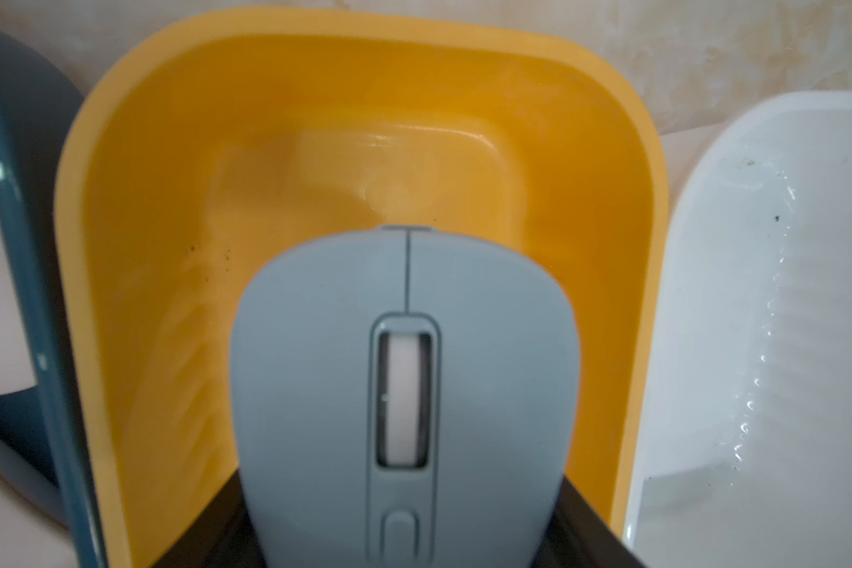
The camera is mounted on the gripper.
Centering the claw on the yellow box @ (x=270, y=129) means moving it 2.0 inches to the left and 2.5 inches up.
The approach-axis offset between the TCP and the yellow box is 3.1 inches.
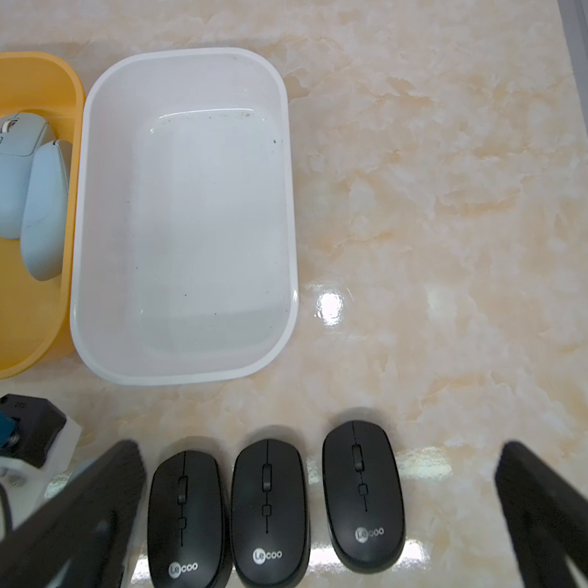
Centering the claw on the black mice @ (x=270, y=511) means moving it 1.5 inches to the left and 7.4 inches down.
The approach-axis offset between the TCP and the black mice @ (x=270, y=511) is 4.0 inches.
